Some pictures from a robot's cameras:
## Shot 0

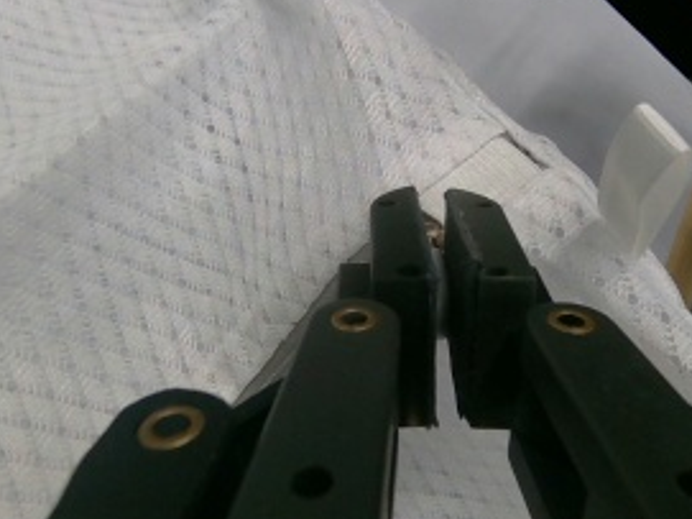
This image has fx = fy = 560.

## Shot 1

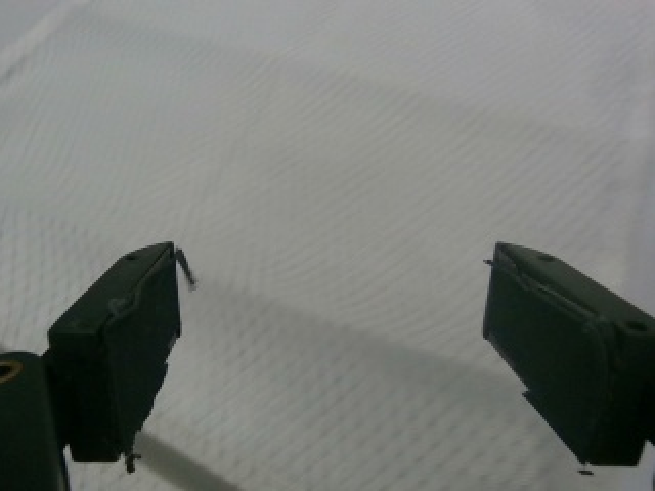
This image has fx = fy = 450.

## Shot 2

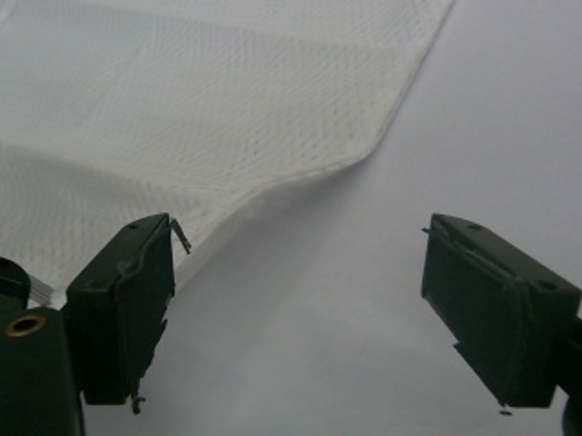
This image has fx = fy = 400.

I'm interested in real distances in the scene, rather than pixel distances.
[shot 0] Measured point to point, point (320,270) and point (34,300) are 71 mm apart.
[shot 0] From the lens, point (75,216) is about 140 mm away.
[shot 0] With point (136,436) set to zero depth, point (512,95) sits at 172 mm.
